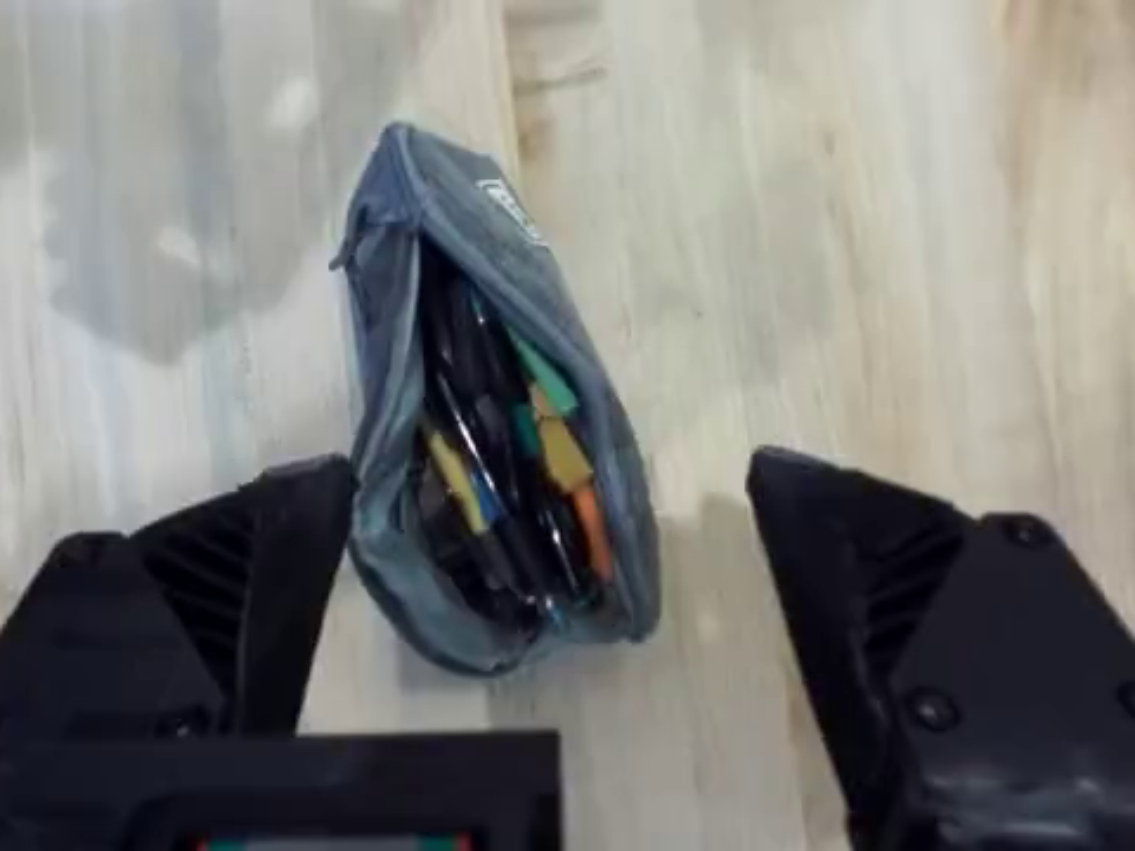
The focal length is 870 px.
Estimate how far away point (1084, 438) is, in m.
0.396
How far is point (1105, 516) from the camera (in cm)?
39.4
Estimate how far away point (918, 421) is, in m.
0.398
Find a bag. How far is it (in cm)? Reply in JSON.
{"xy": [433, 199], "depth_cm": 31.5}
